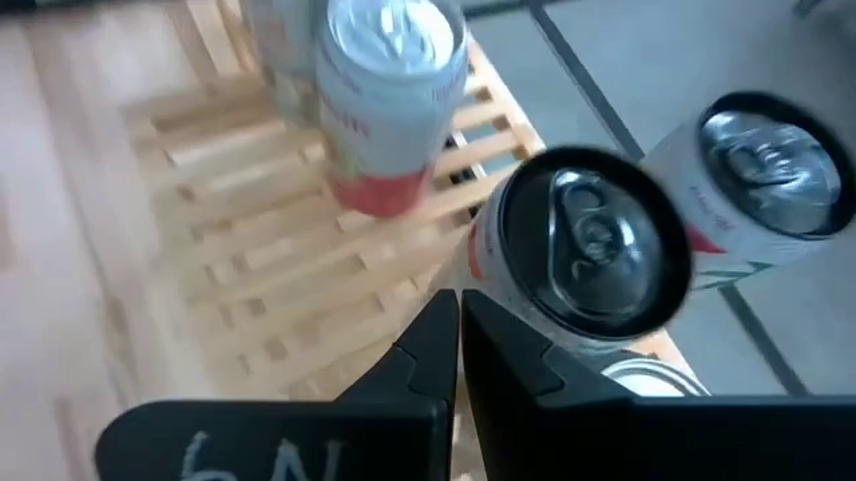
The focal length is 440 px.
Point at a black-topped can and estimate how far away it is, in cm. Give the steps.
Position in the image: (575, 254)
Edge pixels: (490, 197), (681, 302)
Size in the image = sqrt((681 - 490)**2 + (302 - 197)**2) = 218 px
Actual size ~ 5.5 cm
Depth = focal length * actual size / size in the image = 440 * 5.5 / 218 = 11.1 cm
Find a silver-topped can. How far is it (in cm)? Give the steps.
Position in the image: (751, 166)
Edge pixels: (719, 99), (788, 262)
Size in the image = sqrt((788 - 719)**2 + (262 - 99)**2) = 177 px
Actual size ~ 5.5 cm
Depth = focal length * actual size / size in the image = 440 * 5.5 / 177 = 13.7 cm
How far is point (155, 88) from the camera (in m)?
0.465
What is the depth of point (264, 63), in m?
0.246
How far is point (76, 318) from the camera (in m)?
0.371
